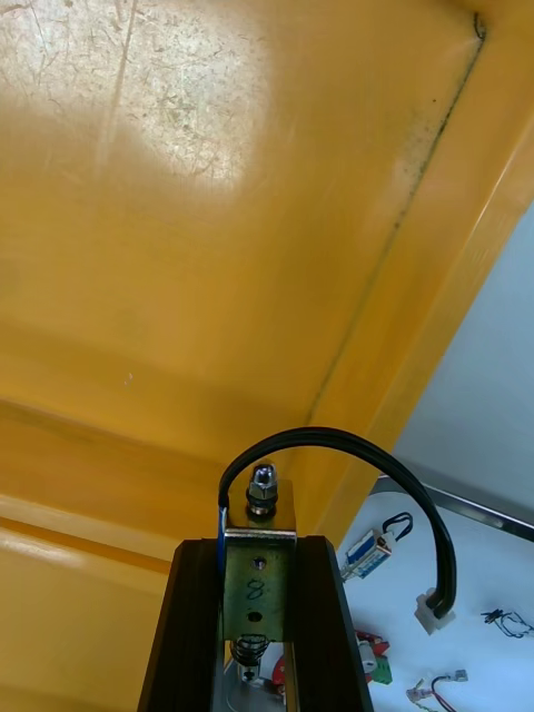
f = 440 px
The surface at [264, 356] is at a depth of 25.4 cm.
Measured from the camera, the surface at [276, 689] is 34.3 cm away.
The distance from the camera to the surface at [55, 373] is 25.6 cm.
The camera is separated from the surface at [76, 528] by 21.7 cm.
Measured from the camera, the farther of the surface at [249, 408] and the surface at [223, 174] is the surface at [249, 408].
